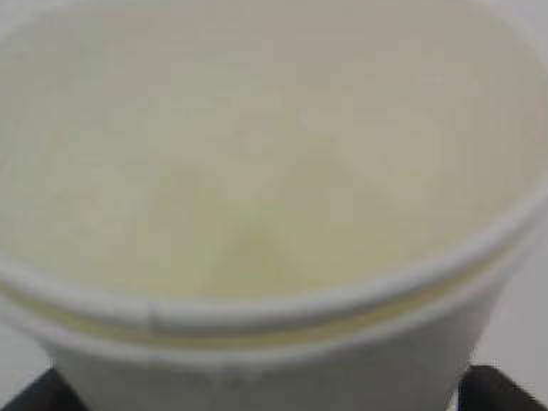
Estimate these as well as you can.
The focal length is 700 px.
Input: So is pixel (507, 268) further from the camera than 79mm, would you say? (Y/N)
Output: Y
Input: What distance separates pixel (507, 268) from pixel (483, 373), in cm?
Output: 6.5cm
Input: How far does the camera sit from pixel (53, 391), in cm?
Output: 10.5cm
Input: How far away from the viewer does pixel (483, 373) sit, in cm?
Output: 11.1cm
